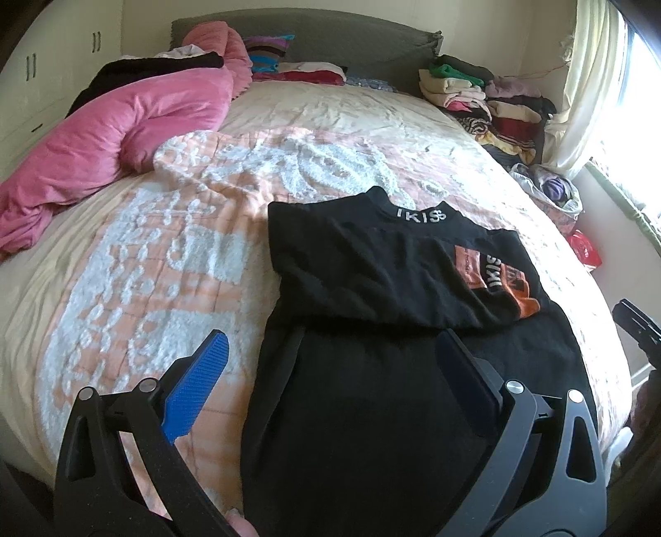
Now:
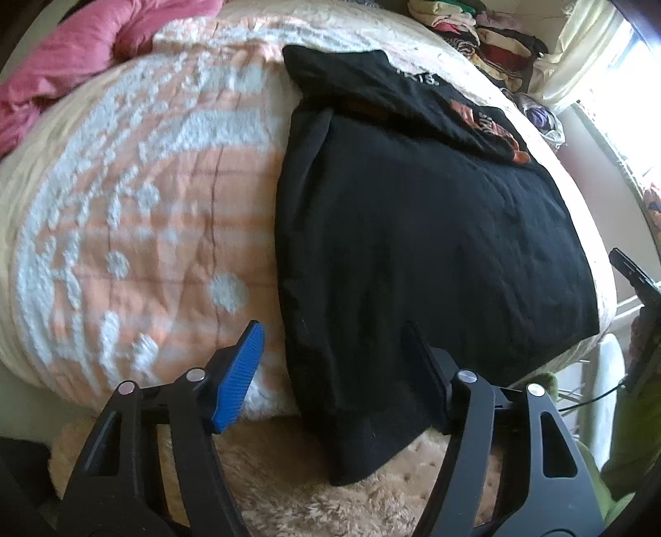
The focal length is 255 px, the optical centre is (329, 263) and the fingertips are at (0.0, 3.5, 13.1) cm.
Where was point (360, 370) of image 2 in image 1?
out of view
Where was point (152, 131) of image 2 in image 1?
[139, 324]
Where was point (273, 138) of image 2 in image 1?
[244, 361]
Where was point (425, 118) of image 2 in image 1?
[411, 316]
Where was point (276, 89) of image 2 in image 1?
[256, 274]
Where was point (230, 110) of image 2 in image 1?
[207, 313]
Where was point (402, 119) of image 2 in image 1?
[384, 326]
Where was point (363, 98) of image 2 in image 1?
[337, 315]
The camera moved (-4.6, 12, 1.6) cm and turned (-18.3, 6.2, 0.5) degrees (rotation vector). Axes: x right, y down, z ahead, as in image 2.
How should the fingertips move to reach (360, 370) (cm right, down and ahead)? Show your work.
Match in image 1: out of view, so can't triangulate
Depth ≈ 12.8 cm
Right of the camera ≈ 1.6 cm
Down from the camera ≈ 5.8 cm
From the fingertips = (right, down, depth) - fingertips = (1.6, 5.8, 12.8) - (0.0, 3.5, 13.1) = (1.6, 2.3, -0.3) cm
If I closed now, would that point be between the fingertips? no
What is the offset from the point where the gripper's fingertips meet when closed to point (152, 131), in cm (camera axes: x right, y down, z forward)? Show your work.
Match in image 1: (139, 324)
Lens distortion: too large to triangulate
Depth ≈ 16.5 cm
Right of the camera ≈ -16.0 cm
Down from the camera ≈ -11.9 cm
From the fingertips = (right, down, depth) - fingertips = (-16.0, -11.9, 16.5) - (0.0, 3.5, 13.1) = (-16.0, -15.4, 3.4) cm
If I closed now, would that point be between the fingertips? no
